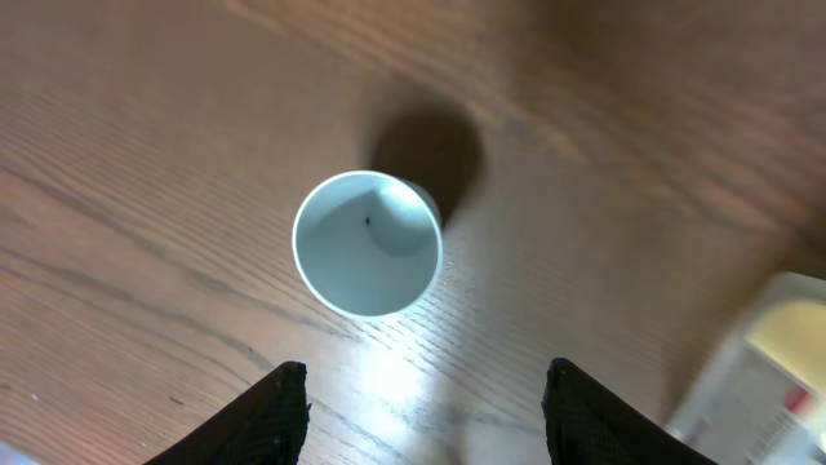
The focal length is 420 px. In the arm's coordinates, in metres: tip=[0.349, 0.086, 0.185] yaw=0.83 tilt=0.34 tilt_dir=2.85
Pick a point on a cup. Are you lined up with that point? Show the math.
Cup: at (368, 224)
Where the gripper would land: (458, 240)
Gap right in the picture ≈ -0.064 m
Gap up in the picture ≈ 0.009 m
Picture right, in the arm's axes = (cos(yaw), sin(yaw)) = (cos(0.83), sin(0.83)) = (0.675, 0.738)
Picture up, in the arm's axes = (-sin(yaw), cos(yaw)) = (-0.738, 0.675)
Move = gap right × picture right + gap up × picture up = -0.064 × (0.675, 0.738) + 0.009 × (-0.738, 0.675) = (-0.050, -0.041) m
Goal = tip + move = (0.349, 0.086) + (-0.050, -0.041) = (0.299, 0.045) m
Length of the move = √((-0.050)² + (-0.041)²) = 0.065 m
Lined up (within 0.02 m)? 0.065 ≥ 0.02, so no
